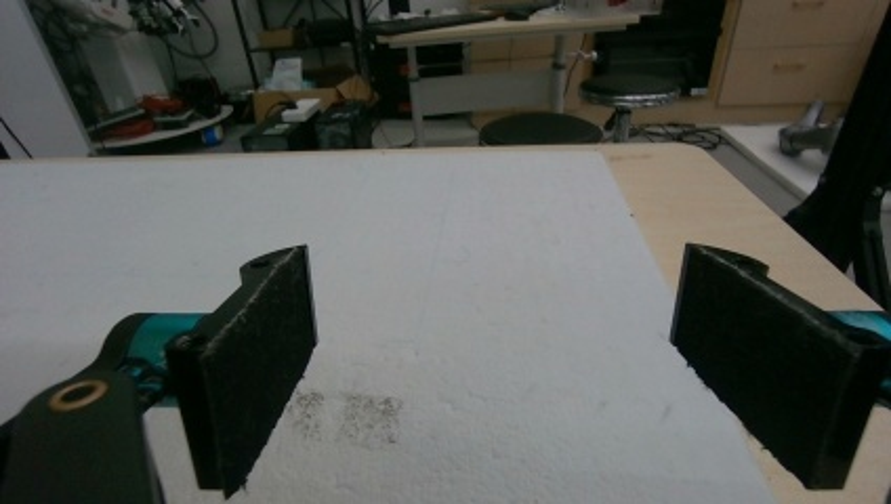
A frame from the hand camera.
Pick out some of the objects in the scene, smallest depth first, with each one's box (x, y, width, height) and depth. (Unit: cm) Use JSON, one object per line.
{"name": "wooden desk", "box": [0, 145, 891, 359], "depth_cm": 31.6}
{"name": "black round stool", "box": [479, 111, 124, 34], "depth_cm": 123.9}
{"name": "black round stool", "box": [580, 76, 101, 67], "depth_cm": 145.5}
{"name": "wooden desk", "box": [378, 13, 261, 134], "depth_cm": 179.5}
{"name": "wooden drawer cabinet", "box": [721, 46, 138, 59], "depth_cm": 230.7}
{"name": "wooden drawer cabinet", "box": [469, 34, 121, 77], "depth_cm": 238.8}
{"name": "cardboard box", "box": [254, 65, 122, 59], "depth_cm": 262.4}
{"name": "cardboard box", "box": [256, 27, 40, 21], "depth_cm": 283.7}

